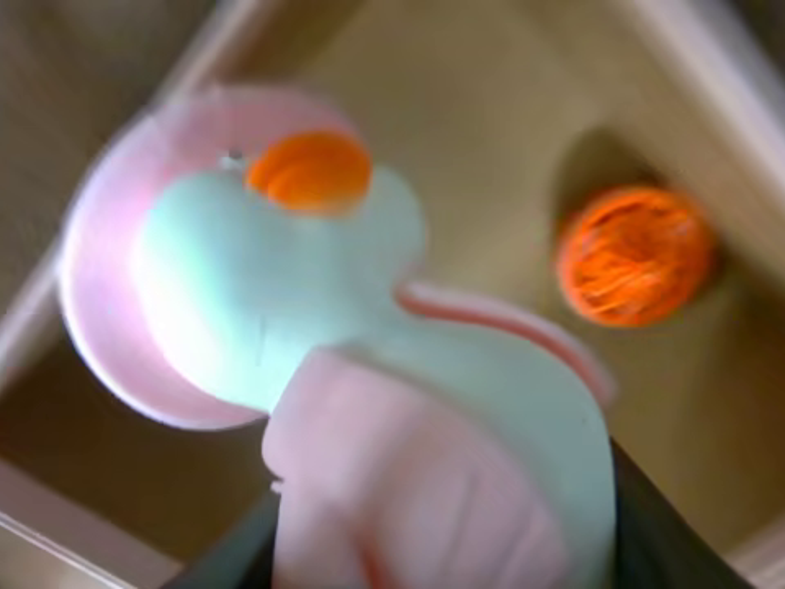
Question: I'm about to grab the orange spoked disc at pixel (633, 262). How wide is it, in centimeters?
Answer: 5.3 centimeters.

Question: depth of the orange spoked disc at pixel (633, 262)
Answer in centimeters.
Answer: 18.6 centimeters.

